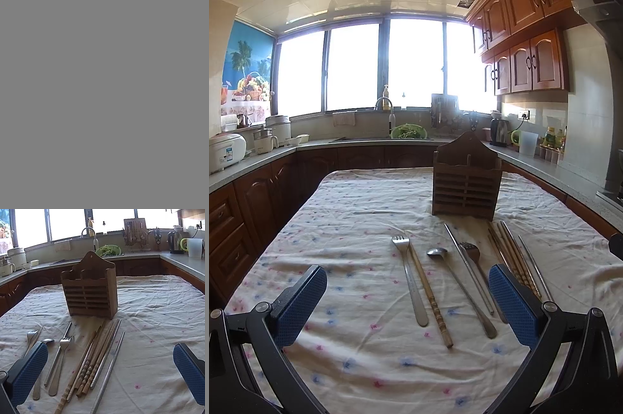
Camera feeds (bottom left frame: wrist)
### How far off is the white flowered cloth located at (167, 317) from whoever took this picture (meters)? No need to be exact.
~0.38 metres

### Does the width of the wooden utensil holder located at (90, 290) exceed 0.07 metres? Write 1 for yes and 0 for no.
1

### what depth is the kettle located at (176, 242) at
Report lengths in meters. No need to be exact.
~1.31 metres

